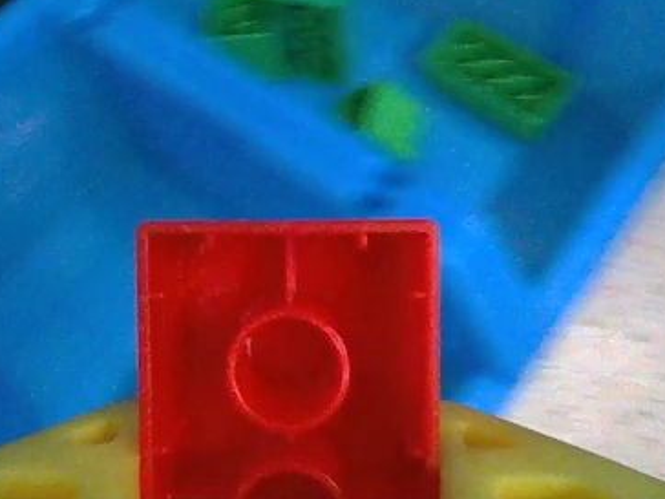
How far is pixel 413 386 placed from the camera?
74 millimetres

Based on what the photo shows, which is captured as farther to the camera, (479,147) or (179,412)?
(479,147)

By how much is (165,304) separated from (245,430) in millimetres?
15

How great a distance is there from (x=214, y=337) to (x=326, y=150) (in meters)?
0.163

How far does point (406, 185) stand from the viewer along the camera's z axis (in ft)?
0.739

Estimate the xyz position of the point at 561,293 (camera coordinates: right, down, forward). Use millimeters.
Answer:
(82, 15, 266)

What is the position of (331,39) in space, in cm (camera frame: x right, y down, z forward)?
(0.0, -10.1, 33.5)

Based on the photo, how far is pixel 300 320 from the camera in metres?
0.073

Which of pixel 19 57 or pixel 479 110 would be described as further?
pixel 479 110

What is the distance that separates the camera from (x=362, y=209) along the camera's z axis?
22.4 centimetres

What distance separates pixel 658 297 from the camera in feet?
1.051

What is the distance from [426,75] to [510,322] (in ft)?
0.558

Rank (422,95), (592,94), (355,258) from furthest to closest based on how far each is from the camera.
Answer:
(422,95), (592,94), (355,258)

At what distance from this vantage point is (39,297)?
1.111 feet

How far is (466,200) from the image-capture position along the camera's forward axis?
13.41 inches

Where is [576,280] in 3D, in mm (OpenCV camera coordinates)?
(88, 11, 268)

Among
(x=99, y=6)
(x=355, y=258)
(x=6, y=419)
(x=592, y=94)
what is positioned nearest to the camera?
(x=355, y=258)

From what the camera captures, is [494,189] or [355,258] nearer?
[355,258]

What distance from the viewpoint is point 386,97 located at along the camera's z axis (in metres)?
0.334

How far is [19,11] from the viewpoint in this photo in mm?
268

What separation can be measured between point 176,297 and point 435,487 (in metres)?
0.032

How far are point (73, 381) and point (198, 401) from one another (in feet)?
0.892
